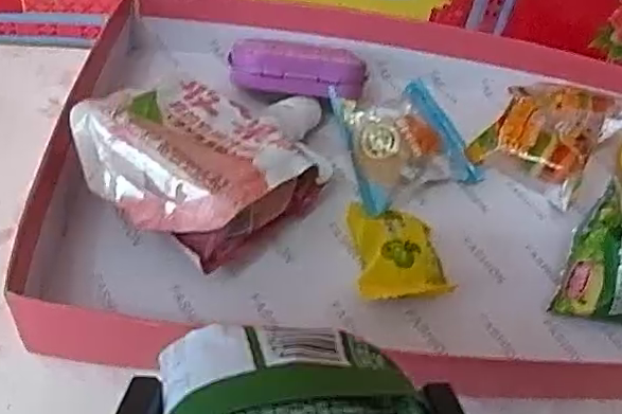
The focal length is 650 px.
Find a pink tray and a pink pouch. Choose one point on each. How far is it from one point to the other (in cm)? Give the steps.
Pink tray: pixel (103, 291), depth ≈ 20.9 cm
Pink pouch: pixel (268, 67), depth ≈ 25.4 cm
Gap across the image ≈ 10.1 cm
Depth gap = 25.4 - 20.9 = 4.5 cm
Straight-line distance = √(gap across the image² + depth gap²) = √(10.1² + 4.5²) = 11.1 cm
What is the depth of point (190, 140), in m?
0.21
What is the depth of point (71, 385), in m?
0.19
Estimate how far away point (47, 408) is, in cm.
18.1
